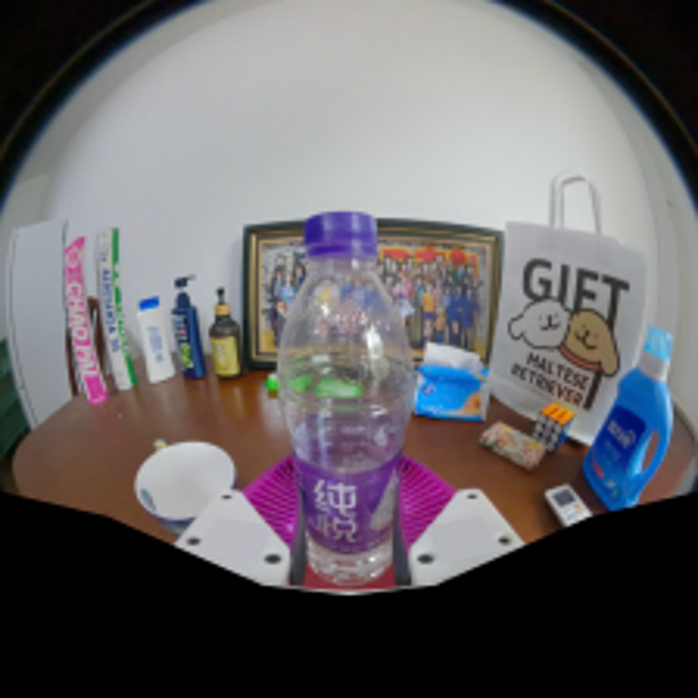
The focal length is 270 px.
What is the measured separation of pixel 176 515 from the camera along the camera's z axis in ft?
0.54

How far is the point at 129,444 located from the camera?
32.0 centimetres

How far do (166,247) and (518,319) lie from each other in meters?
0.93

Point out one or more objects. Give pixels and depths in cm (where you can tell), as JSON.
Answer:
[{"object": "white cup", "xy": [182, 481], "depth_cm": 19.9}, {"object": "blue spray bottle", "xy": [634, 422]}, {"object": "blue tissue pack", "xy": [453, 391], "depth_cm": 44.6}, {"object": "brown wooden table", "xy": [95, 456]}, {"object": "clear plastic water bottle", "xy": [344, 391]}]

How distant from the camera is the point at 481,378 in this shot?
1.374 ft

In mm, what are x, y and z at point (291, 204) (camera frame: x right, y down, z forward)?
(-147, -354, 595)

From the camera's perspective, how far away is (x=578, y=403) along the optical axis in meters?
0.33

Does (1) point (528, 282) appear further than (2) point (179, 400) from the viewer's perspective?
No

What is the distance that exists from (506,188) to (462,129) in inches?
7.65

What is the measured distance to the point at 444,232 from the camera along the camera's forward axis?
21.11 inches

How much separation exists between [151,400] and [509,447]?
677 millimetres

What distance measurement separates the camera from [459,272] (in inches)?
22.13

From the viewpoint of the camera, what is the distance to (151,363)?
20.69 inches

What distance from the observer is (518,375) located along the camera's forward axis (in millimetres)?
439

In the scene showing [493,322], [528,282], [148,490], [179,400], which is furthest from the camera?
[493,322]

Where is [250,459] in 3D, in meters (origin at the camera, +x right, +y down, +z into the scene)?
(-0.141, 0.159, 0.345)

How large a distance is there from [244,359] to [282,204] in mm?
399

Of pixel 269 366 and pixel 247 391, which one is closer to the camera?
pixel 247 391
